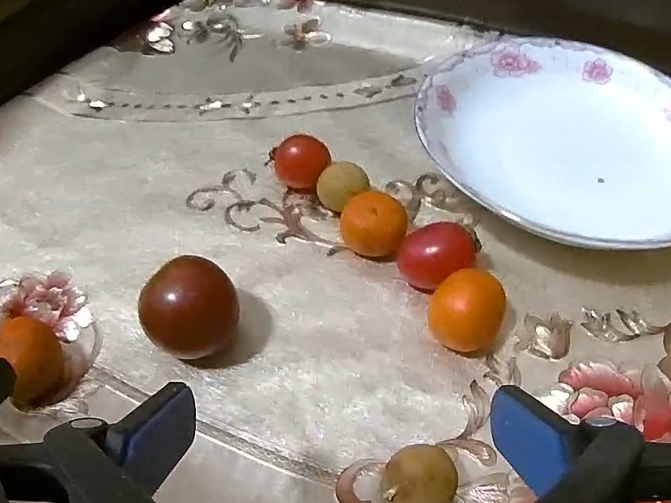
Q: In actual dimensions, is the dark red round fruit @ x=187, y=304 or the dark tomato @ x=299, y=158 shorter in length?
A) the dark red round fruit B) the dark tomato
A: B
Q: In this photo, with respect to the dark tomato @ x=299, y=158, does the dark red round fruit @ x=187, y=304 appear left or right?
A) left B) right
A: A
Q: Can you tell me if the white floral plate @ x=573, y=140 is right or left of the dark red round fruit @ x=187, y=304 in this shot?
A) right B) left
A: A
Q: hey, quick one: if someone slid the white floral plate @ x=573, y=140 over to the dark red round fruit @ x=187, y=304, would it be getting closer to the camera or farther from it?
A) closer B) farther
A: A
